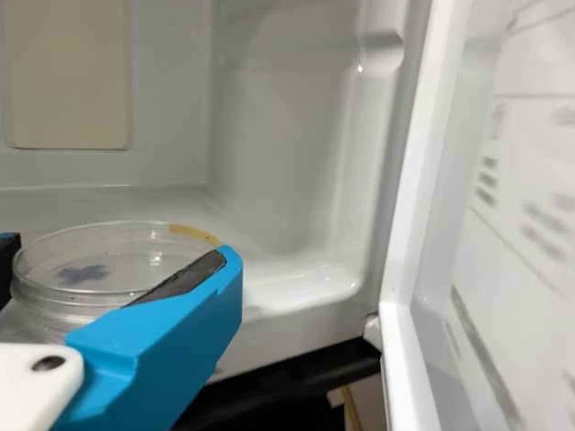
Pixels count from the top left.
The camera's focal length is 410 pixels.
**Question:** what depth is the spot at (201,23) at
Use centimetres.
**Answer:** Around 40.4 cm.

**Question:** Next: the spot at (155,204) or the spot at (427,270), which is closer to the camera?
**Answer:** The spot at (427,270).

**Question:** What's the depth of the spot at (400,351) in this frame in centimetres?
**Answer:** Around 18.2 cm.

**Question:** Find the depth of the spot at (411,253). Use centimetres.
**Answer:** Around 20.1 cm.

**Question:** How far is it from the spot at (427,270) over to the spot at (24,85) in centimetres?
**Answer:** Around 35.6 cm.

